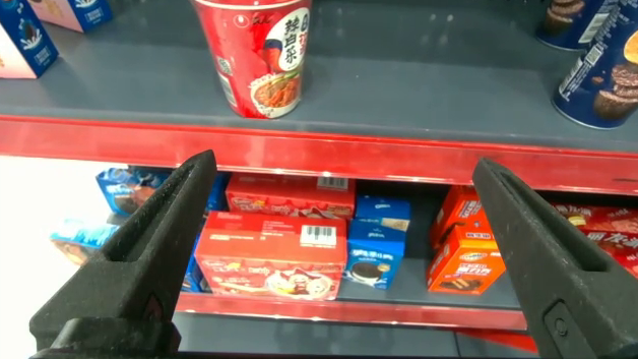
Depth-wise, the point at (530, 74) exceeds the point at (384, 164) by 10.4 cm.
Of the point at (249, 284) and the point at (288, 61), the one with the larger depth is the point at (249, 284).
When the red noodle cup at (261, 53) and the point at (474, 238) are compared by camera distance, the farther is the point at (474, 238).
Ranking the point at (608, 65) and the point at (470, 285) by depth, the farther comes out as the point at (470, 285).
